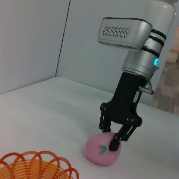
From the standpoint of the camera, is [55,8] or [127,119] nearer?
[127,119]

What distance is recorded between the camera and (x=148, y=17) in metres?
0.377

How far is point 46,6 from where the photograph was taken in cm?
68.7

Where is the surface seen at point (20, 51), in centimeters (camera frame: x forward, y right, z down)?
(63.5, -19.2, -10.6)

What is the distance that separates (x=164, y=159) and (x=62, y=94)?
14.20 inches

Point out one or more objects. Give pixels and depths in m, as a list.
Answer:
- white wall [18,41]: 0.614 m

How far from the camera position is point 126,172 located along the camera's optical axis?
1.352 ft

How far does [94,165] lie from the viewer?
41.1 cm

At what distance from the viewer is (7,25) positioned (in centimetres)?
55.7

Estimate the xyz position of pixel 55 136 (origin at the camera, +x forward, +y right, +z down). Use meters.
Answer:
(0.471, -0.070, 0.097)

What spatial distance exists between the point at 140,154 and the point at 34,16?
463 mm

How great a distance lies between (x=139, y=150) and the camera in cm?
50.0

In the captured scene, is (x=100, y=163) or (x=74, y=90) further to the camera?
(x=74, y=90)

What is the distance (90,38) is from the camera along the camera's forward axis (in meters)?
0.820

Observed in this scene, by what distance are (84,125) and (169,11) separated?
0.311 meters

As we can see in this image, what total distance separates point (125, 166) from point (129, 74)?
0.577 feet

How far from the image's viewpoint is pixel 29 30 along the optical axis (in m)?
0.646

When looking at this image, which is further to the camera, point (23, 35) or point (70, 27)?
point (70, 27)
